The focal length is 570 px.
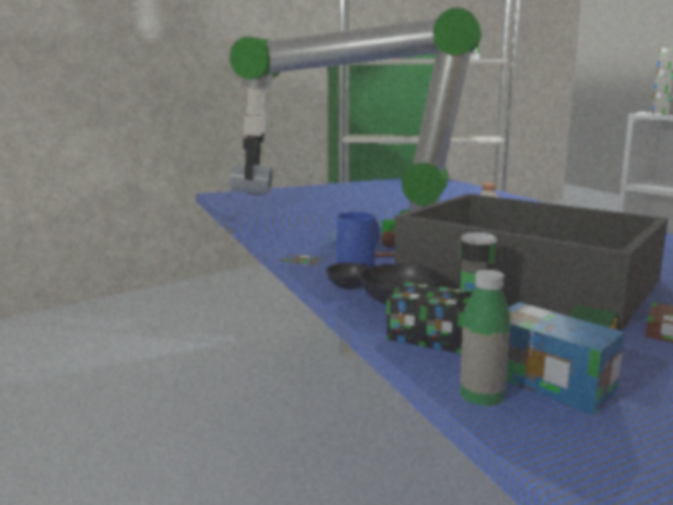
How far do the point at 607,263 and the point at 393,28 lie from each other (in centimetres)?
78.5

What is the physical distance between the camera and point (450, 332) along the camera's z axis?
30.67 inches

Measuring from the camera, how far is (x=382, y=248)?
128.1 centimetres

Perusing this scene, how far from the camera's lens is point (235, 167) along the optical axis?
5.093 ft

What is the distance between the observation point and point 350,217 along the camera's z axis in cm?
115.2

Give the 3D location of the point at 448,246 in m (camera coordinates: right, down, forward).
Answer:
(0.197, -0.011, 0.997)

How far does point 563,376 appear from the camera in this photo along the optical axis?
653 mm

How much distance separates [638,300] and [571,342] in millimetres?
362

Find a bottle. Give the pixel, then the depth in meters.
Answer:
(486, 342), 0.636 meters

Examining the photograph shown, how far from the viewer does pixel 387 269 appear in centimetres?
102.2

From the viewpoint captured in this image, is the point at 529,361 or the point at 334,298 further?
the point at 334,298

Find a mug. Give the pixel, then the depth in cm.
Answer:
[254, 183], 154.8 cm

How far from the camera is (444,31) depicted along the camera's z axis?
1.281 meters

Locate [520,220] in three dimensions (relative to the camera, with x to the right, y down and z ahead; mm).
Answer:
(388, -67, 1202)

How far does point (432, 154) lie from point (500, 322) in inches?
32.19

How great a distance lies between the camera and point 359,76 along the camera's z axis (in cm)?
248.8

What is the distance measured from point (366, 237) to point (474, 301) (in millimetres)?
471

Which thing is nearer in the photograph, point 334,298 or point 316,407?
point 334,298
